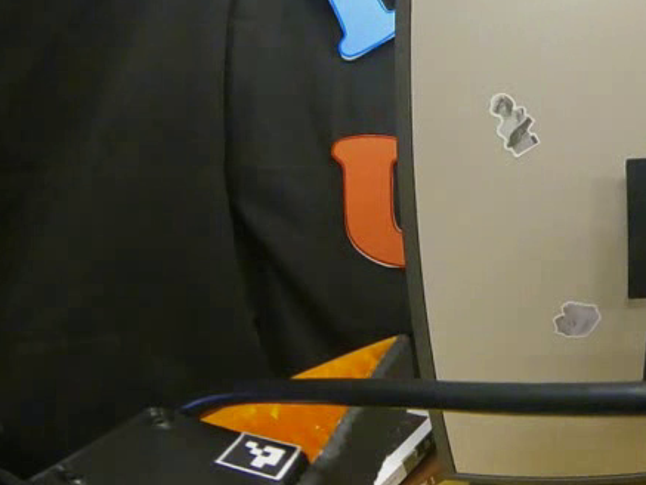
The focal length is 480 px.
**Looking at this photo, what's the depth of point column 423, row 262 (metres)? Answer in JSON.**
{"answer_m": 0.455}

**Between point column 577, row 141 and point column 324, row 337, what's the distance (metres)? Answer in JSON.**
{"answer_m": 0.851}

**How far off is point column 411, row 121 from whoever took this picture (metres)? Answer in JSON.**
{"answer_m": 0.419}

**Can you tell how far point column 485, row 170 is from the camera (metres)? Answer in JSON.**
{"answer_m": 0.401}

**What depth does the camera see point column 259, row 56 at (metres)? Answer in JSON.**
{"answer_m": 0.958}

**How far is point column 223, row 93 from where the picture was taken (metres)? Answer in JSON.**
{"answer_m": 0.991}

**Quick one: depth of point column 577, row 141 (metres)? Answer in JSON.**
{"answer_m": 0.356}

